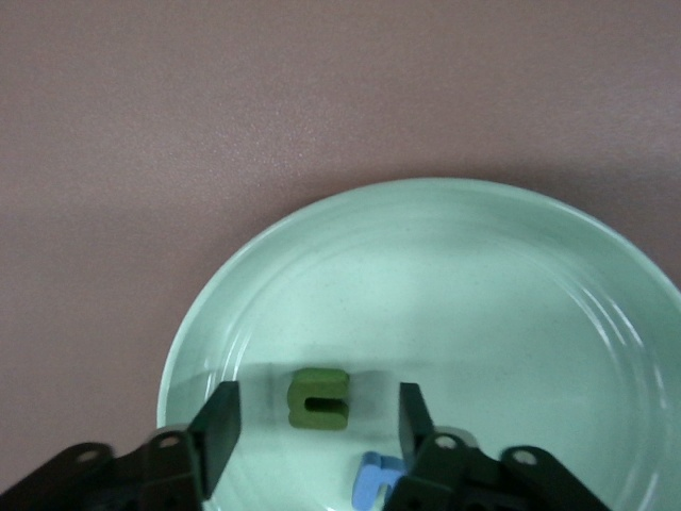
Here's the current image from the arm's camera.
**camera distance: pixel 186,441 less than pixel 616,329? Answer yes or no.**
yes

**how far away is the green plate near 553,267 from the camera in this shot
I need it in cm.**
14.8 centimeters

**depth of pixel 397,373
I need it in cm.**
16.6 centimeters

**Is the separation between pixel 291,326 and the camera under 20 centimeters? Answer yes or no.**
yes

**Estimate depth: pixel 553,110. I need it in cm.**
14.7 centimeters

